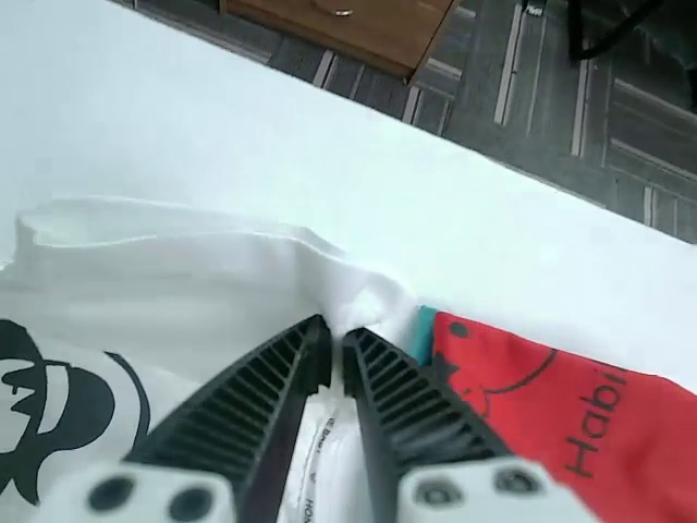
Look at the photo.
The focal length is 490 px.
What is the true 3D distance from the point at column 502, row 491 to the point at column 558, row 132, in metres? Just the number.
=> 1.512
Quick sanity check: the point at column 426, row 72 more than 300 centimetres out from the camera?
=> no
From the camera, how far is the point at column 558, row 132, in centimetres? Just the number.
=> 142.0
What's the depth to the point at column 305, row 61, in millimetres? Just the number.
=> 1253
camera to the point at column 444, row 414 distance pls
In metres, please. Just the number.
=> 0.095
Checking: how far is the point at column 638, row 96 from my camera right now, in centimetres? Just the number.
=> 156.6
